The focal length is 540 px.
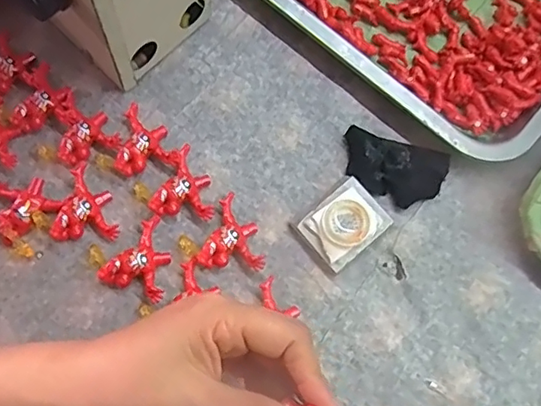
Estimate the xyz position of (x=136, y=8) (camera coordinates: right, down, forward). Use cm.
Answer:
(-7.4, -10.7, 29.1)

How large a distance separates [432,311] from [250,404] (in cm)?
14.8

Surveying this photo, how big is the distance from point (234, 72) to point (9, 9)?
15.6 centimetres

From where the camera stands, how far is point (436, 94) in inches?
14.14

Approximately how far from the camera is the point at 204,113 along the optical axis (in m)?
0.356

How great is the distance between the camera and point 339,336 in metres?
0.327

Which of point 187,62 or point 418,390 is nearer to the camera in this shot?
point 418,390

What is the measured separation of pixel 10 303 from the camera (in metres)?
0.310

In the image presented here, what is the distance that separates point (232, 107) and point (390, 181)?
113mm

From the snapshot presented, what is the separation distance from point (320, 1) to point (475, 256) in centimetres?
19.7

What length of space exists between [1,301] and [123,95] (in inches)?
5.93

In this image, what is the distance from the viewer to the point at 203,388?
232 mm

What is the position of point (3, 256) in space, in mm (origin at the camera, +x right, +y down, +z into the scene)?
(-162, 33, 317)

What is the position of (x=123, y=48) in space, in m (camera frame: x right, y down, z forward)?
(-0.086, -0.090, 0.310)

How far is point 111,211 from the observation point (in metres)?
0.332

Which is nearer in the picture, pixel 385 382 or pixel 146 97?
pixel 385 382

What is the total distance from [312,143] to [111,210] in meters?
0.137

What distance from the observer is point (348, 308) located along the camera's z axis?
0.331m

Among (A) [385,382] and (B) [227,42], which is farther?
(B) [227,42]

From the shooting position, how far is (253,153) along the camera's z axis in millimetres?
353

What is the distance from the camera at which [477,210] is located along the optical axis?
1.165 feet
